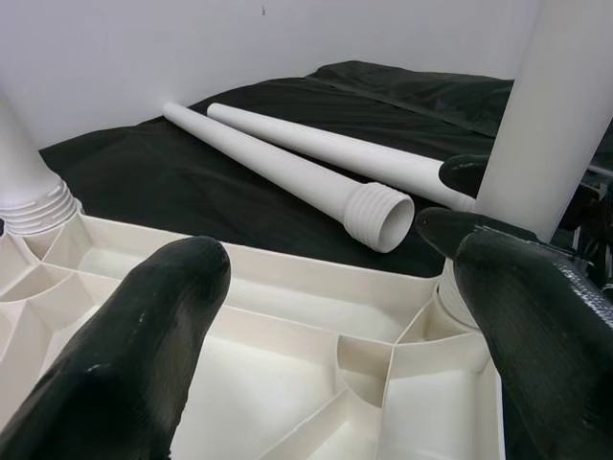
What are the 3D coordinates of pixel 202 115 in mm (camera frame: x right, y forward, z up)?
(-156, 558, 165)

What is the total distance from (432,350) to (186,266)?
0.18m

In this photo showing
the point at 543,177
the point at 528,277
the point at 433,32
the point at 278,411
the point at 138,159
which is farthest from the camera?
the point at 433,32

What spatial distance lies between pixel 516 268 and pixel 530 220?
124mm

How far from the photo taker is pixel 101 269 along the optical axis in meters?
0.32

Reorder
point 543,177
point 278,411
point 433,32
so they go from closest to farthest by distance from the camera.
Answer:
point 543,177, point 278,411, point 433,32

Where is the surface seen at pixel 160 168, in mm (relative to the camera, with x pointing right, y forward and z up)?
(-189, 488, 78)

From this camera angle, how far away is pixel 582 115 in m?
0.15

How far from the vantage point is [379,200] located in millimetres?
314

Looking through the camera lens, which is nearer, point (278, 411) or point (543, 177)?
point (543, 177)

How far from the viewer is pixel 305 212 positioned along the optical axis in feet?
1.33

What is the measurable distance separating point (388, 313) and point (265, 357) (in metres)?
0.09

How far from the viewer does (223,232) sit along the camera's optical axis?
0.38 m

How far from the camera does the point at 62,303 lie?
0.917 feet

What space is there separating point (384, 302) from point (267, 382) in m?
0.09

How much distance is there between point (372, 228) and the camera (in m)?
0.31

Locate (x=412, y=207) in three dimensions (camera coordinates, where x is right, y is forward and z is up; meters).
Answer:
(0.083, 0.319, 0.018)

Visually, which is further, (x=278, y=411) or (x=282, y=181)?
(x=282, y=181)

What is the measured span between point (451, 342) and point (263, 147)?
0.31 metres

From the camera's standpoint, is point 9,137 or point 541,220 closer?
point 541,220

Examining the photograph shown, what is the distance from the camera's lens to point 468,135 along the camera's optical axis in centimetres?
53.2

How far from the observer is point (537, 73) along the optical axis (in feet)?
0.50

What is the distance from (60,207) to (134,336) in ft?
0.96
